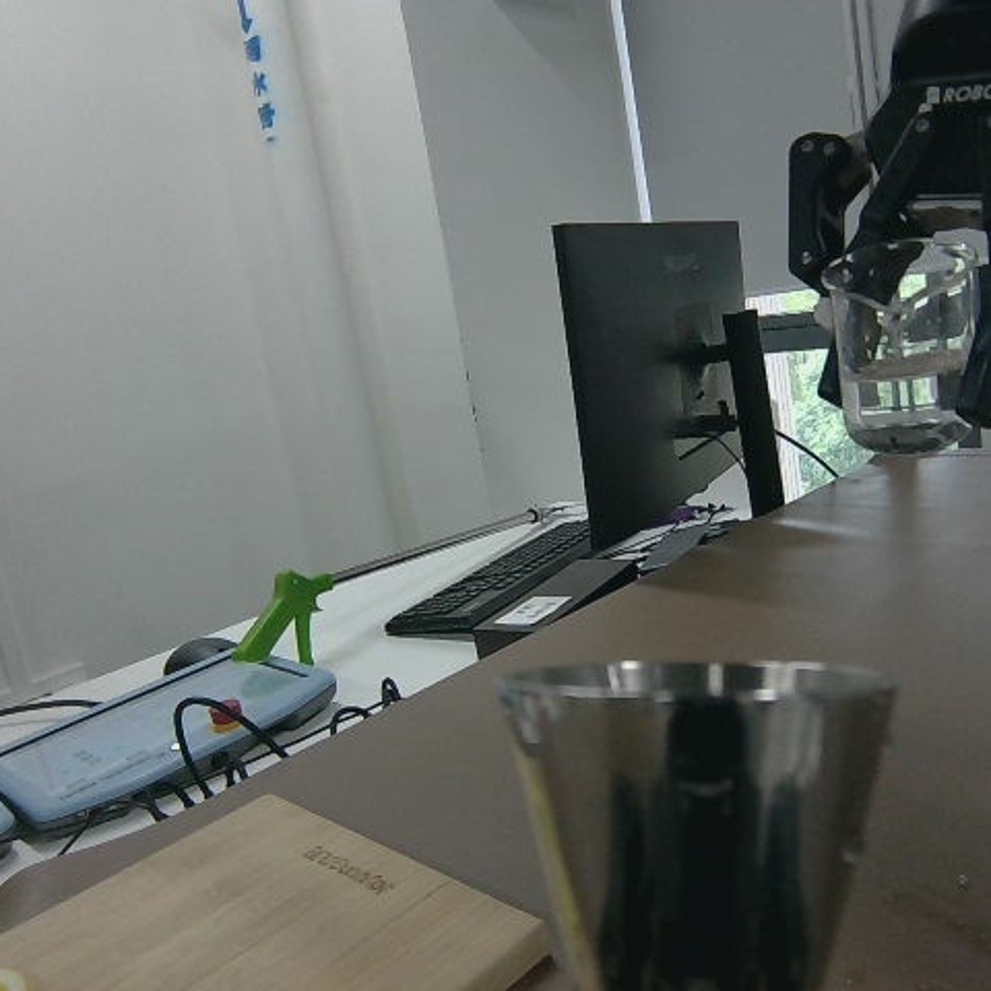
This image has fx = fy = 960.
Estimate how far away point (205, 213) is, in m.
2.55
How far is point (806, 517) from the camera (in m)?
1.09
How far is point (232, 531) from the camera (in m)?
2.64
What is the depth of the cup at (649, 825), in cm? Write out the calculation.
True size ≈ 5.3 cm
Edges: (533, 825), (861, 825)
Apparent size = 861 − 533 = 328 px
Depth = focal length × true size / apparent size = 960 × 5.3 / 328 = 15.5 cm
